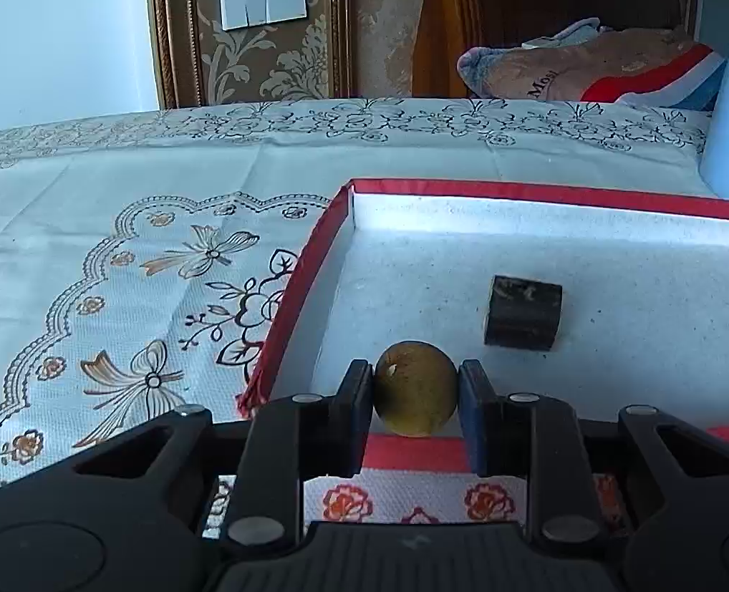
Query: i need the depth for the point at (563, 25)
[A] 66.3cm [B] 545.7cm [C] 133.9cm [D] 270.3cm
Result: [C]
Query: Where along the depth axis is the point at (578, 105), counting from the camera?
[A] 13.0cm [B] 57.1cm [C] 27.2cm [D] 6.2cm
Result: [B]
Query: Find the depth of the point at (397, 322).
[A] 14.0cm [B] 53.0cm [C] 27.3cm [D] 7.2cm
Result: [C]
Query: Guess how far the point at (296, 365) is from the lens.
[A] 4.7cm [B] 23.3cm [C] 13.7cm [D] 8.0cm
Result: [B]
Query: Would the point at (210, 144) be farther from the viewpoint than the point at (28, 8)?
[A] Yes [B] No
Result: [B]
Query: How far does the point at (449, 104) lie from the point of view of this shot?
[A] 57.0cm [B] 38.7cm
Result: [A]
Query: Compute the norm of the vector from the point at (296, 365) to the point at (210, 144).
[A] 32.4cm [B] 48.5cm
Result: [A]
